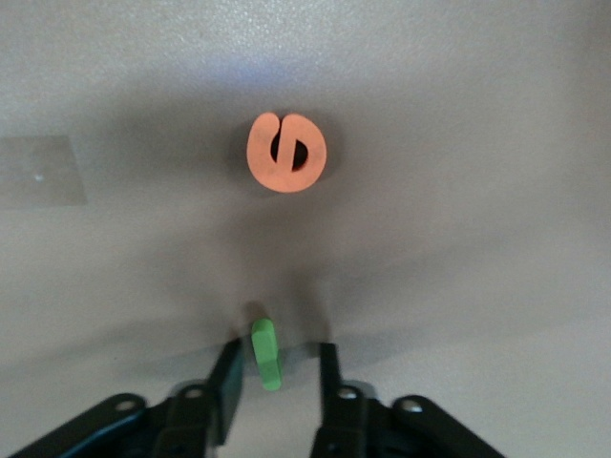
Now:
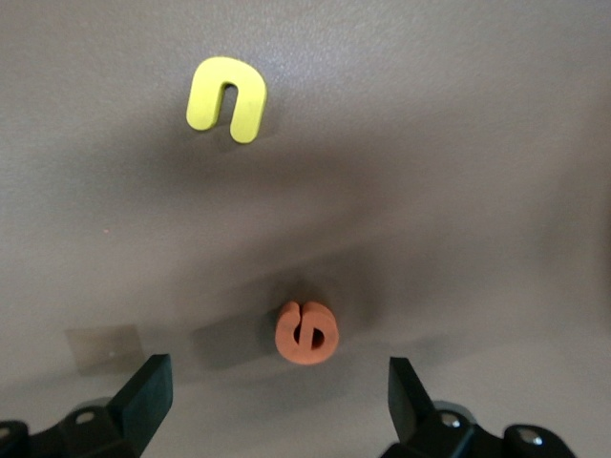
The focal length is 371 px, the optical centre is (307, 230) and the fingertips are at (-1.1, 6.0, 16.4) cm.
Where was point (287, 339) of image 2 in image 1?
[262, 155]
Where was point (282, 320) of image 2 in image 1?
[256, 125]
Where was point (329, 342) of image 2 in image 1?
[314, 160]
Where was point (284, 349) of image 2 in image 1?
[259, 169]
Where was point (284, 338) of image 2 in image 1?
[259, 153]
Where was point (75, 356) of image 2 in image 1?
out of view
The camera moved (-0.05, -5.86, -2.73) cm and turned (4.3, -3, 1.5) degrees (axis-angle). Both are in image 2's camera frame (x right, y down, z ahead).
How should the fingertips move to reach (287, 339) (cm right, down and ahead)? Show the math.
Match in image 1: (262, 155)
Lens distortion: small
Without the rotation = (262, 155) rotated by (-4.3, 3, -1.5) degrees = (280, 185)
Parallax in y = 185 - 339 = -154 px
Pixels from centre = 185 - 230 = -45 px
Depth = (focal length * move down - pixels from centre * move ahead) / parallax = (371 * (-5.86) - (-45) * (-2.73)) / (-154) = (-2174.06 - 122.85) / (-154) = -2296.91 / (-154) = 14.9 cm
Right of the camera = (x - centre x) * depth / focal length = (287 - 307) * 14.9 / 371 = -0.8 cm
Down from the camera = (y - centre y) * depth / focal length = (339 - 230) * 14.9 / 371 = 4.4 cm
From the fingertips = (right, down, depth) - fingertips = (-0.8, 4.4, 14.9) - (-1.1, 6.0, 16.4) = (0.3, -1.6, -1.5) cm
If I closed now, would that point be between the fingertips? maybe
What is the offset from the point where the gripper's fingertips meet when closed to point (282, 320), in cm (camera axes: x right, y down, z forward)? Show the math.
Match in image 1: (256, 125)
Lens distortion: small
Without the rotation = (256, 125) rotated by (-4.3, 3, -1.5) degrees = (274, 156)
Parallax in y = 156 - 320 = -164 px
Pixels from centre = 156 - 230 = -74 px
Depth = (focal length * move down - pixels from centre * move ahead) / parallax = (371 * (-5.86) - (-74) * (-2.73)) / (-164) = (-2174.06 - 202.02) / (-164) = -2376.08 / (-164) = 14.5 cm
Right of the camera = (x - centre x) * depth / focal length = (282 - 307) * 14.5 / 371 = -1.0 cm
Down from the camera = (y - centre y) * depth / focal length = (320 - 230) * 14.5 / 371 = 3.5 cm
From the fingertips = (right, down, depth) - fingertips = (-1.0, 3.5, 14.5) - (-1.1, 6.0, 16.4) = (0.1, -2.5, -1.9) cm
If I closed now, would that point be between the fingertips? no
